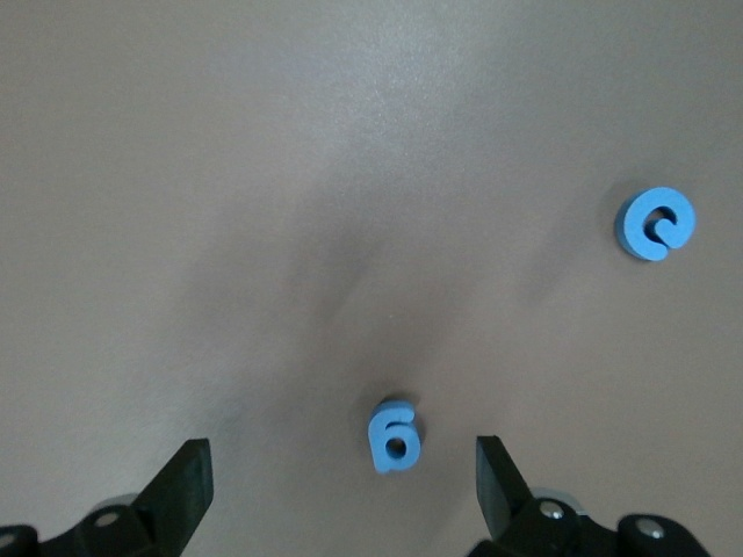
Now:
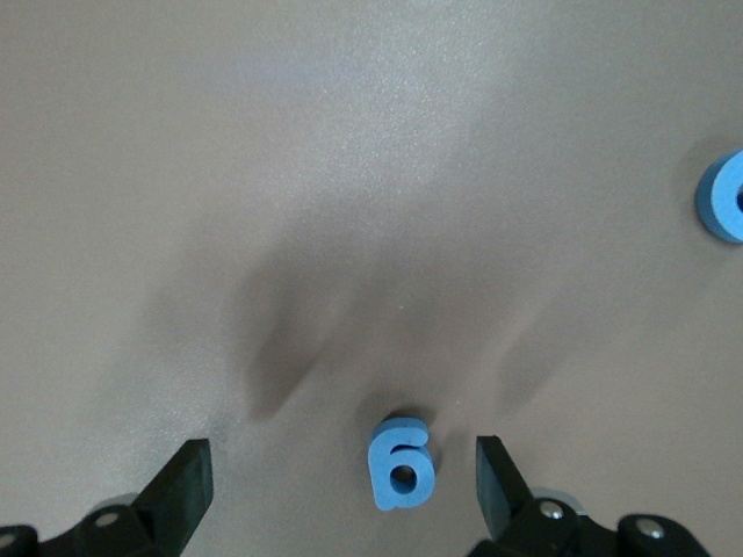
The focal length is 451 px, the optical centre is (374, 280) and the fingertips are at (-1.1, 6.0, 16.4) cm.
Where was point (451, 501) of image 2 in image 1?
[433, 464]
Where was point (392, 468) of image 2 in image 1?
[387, 440]
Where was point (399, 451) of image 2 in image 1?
[392, 427]
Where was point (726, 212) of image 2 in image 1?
[636, 238]
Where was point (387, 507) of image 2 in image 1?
[384, 470]
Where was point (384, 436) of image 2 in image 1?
[380, 416]
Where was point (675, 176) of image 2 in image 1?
[598, 211]
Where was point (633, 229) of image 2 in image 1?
[568, 251]
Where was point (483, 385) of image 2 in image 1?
[456, 375]
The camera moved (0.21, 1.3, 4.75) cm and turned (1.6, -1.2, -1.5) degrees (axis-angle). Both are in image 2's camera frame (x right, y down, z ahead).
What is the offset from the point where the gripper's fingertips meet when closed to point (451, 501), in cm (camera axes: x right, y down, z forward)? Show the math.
In image 1: (433, 464)
Lens distortion: small
With the camera's turn undone = (433, 464) rotated by (-1.6, 1.2, 1.5) degrees = (438, 481)
Parallax in y = 481 - 501 = -20 px
Pixels from centre = 481 - 280 = 201 px
Depth = (focal length · move down - pixels from centre · move ahead) / parallax = (451 · 1.3 - 201 · 4.75) / (-20) = (586.3 - 954.75) / (-20) = -368.45 / (-20) = 18.4 cm
Right of the camera = (x - centre x) · depth / focal length = (451 - 374) · 18.4 / 451 = 3.1 cm
Down from the camera = (y - centre y) · depth / focal length = (501 - 280) · 18.4 / 451 = 9.0 cm
From the fingertips = (right, down, depth) - fingertips = (3.1, 9.0, 18.4) - (-1.1, 6.0, 16.4) = (4.2, 3.0, 2.0) cm
Between the fingers? no
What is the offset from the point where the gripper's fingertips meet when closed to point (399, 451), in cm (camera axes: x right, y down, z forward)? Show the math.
In image 1: (392, 427)
Lens distortion: small
With the camera's turn undone = (392, 427) rotated by (-1.6, 1.2, 1.5) degrees = (398, 442)
Parallax in y = 442 - 451 = -9 px, too small to triangulate
Depth by eye ≈ 16.7 cm
Right of the camera = (x - centre x) · depth / focal length = (399 - 374) · 16.7 / 451 = 0.9 cm
Down from the camera = (y - centre y) · depth / focal length = (451 - 280) · 16.7 / 451 = 6.3 cm
From the fingertips = (right, down, depth) - fingertips = (0.9, 6.3, 16.7) - (-1.1, 6.0, 16.4) = (2.0, 0.3, 0.3) cm
Between the fingers? maybe
